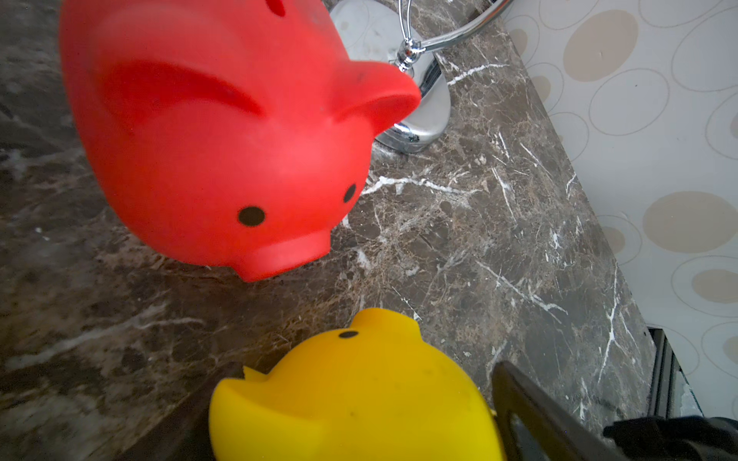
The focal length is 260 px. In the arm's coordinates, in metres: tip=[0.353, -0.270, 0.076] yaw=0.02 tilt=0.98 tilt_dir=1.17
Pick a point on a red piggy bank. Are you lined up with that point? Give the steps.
Red piggy bank: at (219, 139)
Going straight down, the gripper lands at: (306, 365)
Gap right in the image ≈ -0.059 m
Gap up in the image ≈ 0.054 m
Image right, in the arm's axes = (cos(yaw), sin(yaw)) = (cos(0.02), sin(0.02)) = (1.000, 0.020)
Image up, in the arm's axes = (-sin(yaw), cos(yaw)) = (-0.020, 1.000)
Move = gap right * image right + gap up * image up = -0.059 * (1.000, 0.020) + 0.054 * (-0.020, 1.000) = (-0.060, 0.053) m
New position = tip + move = (0.353, -0.270) + (-0.060, 0.053) = (0.293, -0.217) m
Distance to move = sqrt((-0.060)^2 + 0.053^2) = 0.080 m
Lined up (within 0.02 m)? 0.080 >= 0.02, so no
